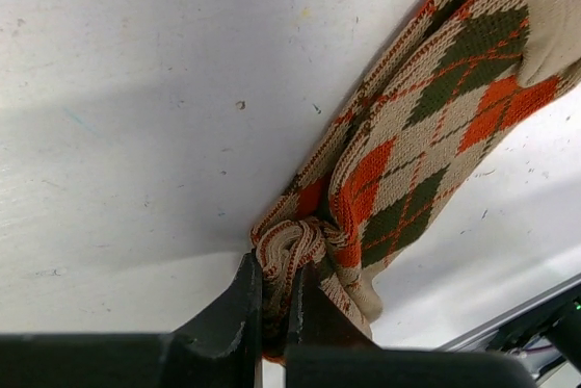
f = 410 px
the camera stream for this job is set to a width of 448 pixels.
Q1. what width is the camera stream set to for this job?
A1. 448 pixels

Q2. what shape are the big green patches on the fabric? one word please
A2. diamond

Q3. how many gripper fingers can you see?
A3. two fingers

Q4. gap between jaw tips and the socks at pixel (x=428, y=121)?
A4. about 0.072 metres

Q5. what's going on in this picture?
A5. a dark gripper is pinching a tan, green and orange argyle knit item, probably a sock, over a scuffed white surface.

